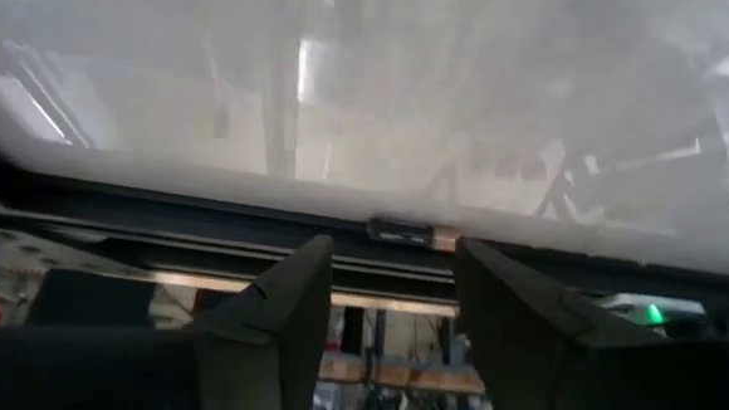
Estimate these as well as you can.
Operator: How far are the fingers' ends from the black-and-copper battery at [406, 233] in millimetres?
Robot: 76 mm
